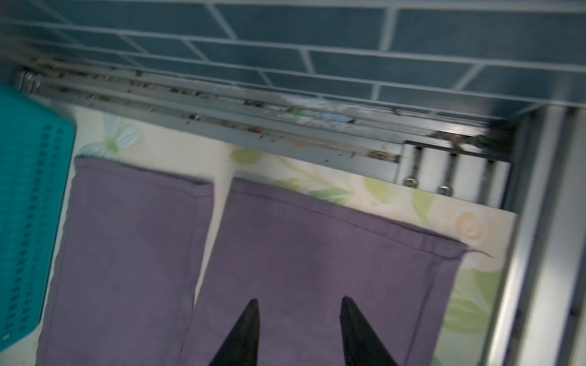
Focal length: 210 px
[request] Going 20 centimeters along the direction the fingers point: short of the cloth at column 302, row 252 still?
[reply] nope
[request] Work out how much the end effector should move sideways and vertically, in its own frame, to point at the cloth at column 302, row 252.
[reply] 0.7 centimeters to the right, then 5.7 centimeters down
